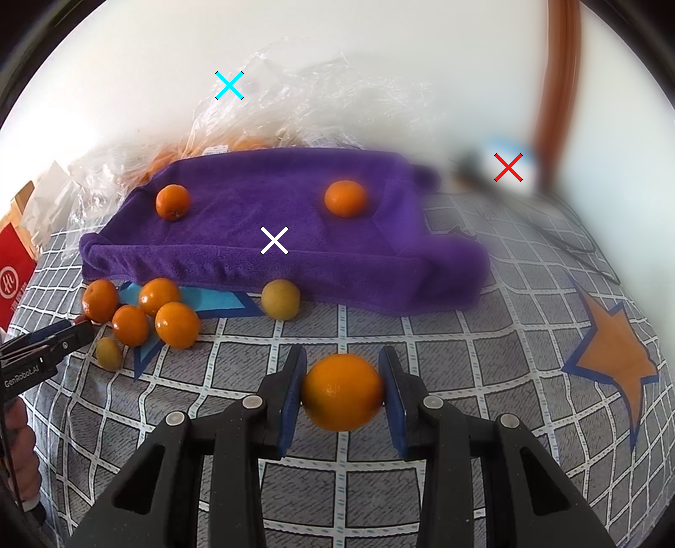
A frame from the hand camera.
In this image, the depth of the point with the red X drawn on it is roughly 305 mm.
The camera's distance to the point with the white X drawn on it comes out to 219 mm.
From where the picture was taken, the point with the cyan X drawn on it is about 291 mm away.
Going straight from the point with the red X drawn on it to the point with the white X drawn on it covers 353 mm.
